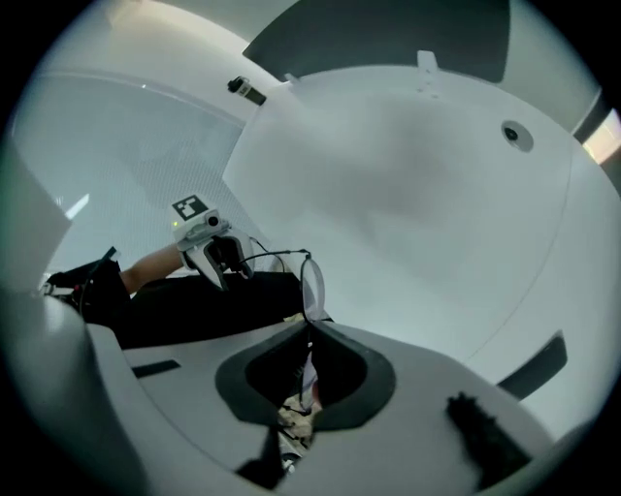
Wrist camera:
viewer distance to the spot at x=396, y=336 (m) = 0.20
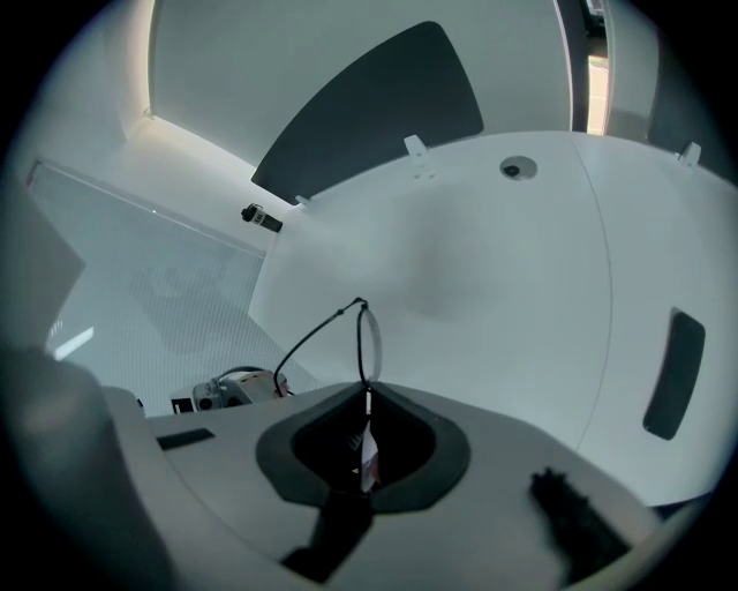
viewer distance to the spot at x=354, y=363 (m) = 0.33
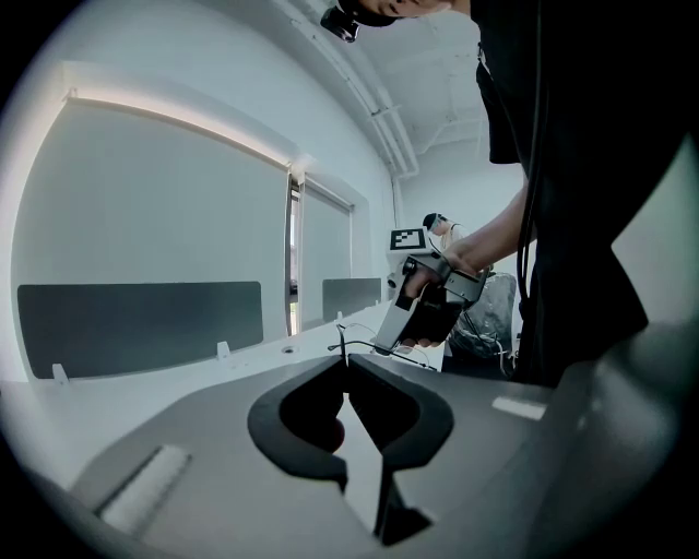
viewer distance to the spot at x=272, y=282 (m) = 0.93
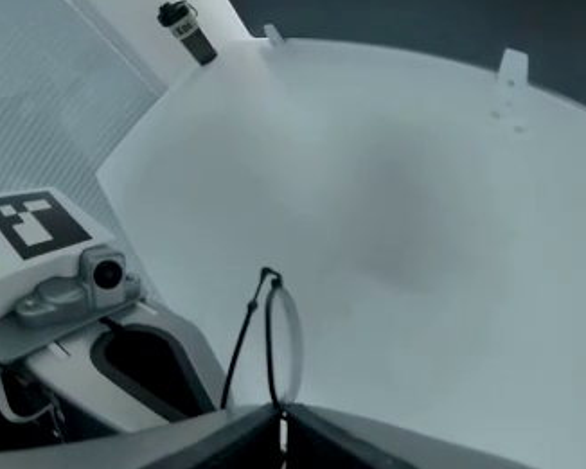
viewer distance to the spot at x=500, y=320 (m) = 0.22
